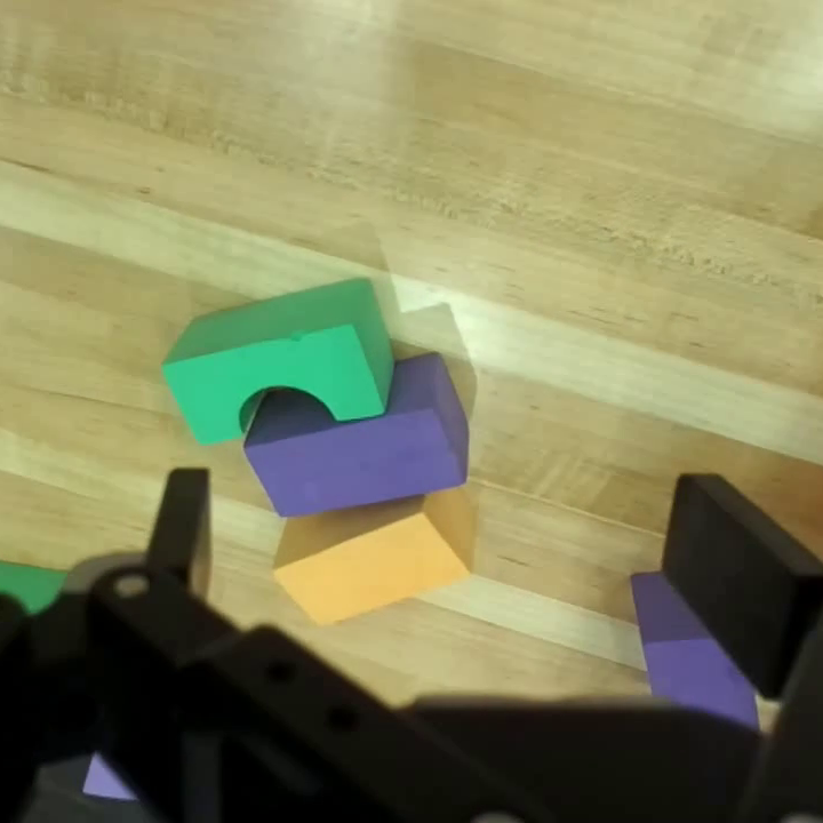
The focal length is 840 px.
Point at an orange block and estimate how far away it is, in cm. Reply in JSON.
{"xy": [365, 556], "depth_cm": 33.1}
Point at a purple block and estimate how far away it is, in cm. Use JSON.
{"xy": [329, 464], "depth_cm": 30.8}
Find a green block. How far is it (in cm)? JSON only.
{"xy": [300, 341], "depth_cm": 28.5}
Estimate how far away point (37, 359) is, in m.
0.362
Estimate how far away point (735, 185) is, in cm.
26.2
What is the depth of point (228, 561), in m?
0.405
